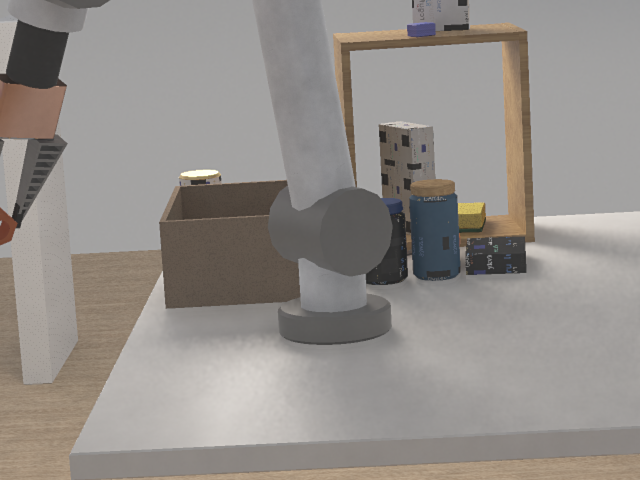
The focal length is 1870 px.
how far is it the block located at (421, 29) to the box located at (495, 255)
Tell me briefly.
It comes to 0.38 m.

What's the length of the vector from the spot at (262, 212) to the jar located at (434, 230)? Tell me briefly.
Estimated: 0.33 m.

Give the depth of the block located at (421, 29) relative to the camera. Tell me briefly.
I'd estimate 2.80 m.

In this picture, how far from the camera is the box located at (495, 255)? Tell me briefly.
The camera is 2.64 m from the box located at (495, 255).

